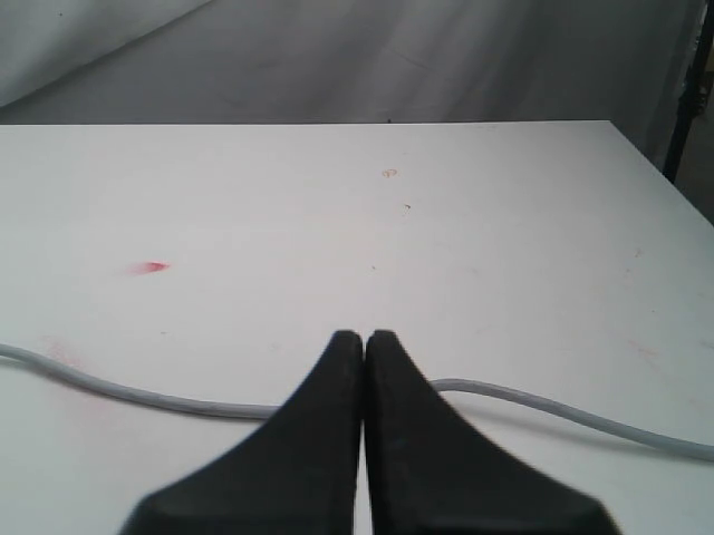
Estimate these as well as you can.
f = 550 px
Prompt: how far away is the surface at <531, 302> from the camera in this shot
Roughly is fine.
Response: 40 cm.

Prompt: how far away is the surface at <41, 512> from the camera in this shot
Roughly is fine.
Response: 27 cm.

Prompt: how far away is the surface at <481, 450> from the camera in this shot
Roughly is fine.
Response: 7 cm.

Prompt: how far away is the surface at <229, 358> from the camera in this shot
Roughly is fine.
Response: 35 cm.

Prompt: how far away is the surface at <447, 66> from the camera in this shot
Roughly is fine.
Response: 91 cm.

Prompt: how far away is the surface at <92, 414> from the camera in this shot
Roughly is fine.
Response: 32 cm.

